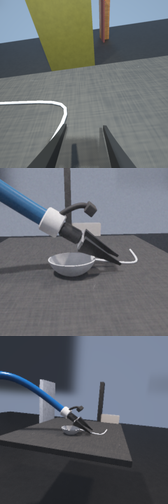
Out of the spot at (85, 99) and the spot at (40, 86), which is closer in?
the spot at (85, 99)

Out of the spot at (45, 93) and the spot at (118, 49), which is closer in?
the spot at (45, 93)

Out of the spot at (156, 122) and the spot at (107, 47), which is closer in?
the spot at (156, 122)

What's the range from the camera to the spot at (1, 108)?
21.3 cm

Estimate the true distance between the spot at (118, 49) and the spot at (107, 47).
26.6 cm

